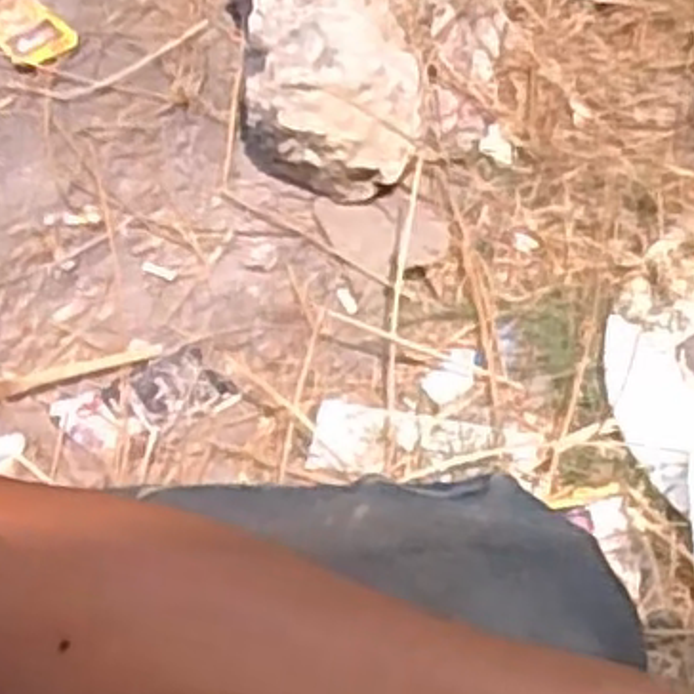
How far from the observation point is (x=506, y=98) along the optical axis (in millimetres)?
1139

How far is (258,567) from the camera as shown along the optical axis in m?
0.321

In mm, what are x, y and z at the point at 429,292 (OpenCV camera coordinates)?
(73, -47, 1030)

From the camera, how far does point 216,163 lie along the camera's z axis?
1.120 m

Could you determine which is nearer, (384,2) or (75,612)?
(75,612)

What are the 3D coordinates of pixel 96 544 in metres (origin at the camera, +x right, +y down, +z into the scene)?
(-0.070, 0.055, 0.322)

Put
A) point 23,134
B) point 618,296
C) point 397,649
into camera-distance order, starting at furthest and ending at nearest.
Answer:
point 23,134 → point 618,296 → point 397,649

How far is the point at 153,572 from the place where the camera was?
315 mm

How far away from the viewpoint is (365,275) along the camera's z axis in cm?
104.2

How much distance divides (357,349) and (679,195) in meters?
0.324

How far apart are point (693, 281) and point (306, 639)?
0.789m

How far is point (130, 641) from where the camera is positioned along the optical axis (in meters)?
0.309

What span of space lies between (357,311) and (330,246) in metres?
0.071

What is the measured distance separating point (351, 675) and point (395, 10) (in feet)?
3.189

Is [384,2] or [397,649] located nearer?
[397,649]

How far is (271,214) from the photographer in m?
1.085

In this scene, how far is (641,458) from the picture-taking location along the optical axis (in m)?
0.894

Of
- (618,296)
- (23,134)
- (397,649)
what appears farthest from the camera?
(23,134)

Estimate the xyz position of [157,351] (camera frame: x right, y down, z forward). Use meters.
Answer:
(-0.161, 0.005, 0.990)

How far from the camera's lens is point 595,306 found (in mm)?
1000

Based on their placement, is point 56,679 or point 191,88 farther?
point 191,88

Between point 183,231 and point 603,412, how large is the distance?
16.09 inches

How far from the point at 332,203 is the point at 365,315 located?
12.1cm
